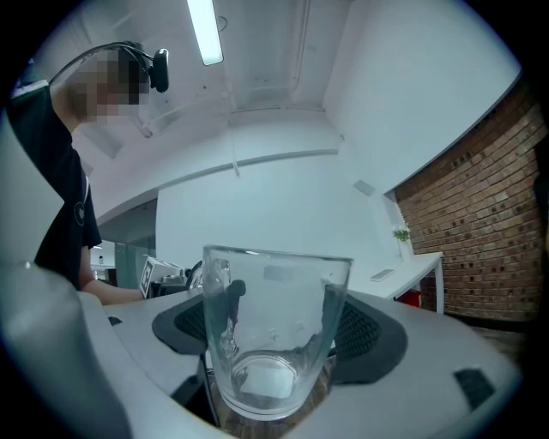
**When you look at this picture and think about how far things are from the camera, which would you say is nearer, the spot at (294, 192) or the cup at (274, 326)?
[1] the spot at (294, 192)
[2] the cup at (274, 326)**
[2]

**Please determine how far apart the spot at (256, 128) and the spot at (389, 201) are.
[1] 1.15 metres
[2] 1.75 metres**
[2]

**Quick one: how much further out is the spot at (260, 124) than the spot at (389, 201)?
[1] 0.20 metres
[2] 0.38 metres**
[2]

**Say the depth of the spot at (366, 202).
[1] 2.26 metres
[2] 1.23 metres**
[2]

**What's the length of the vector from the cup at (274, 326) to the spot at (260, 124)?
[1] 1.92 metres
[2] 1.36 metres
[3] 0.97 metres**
[1]

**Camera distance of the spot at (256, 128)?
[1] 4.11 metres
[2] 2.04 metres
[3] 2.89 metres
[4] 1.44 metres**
[4]

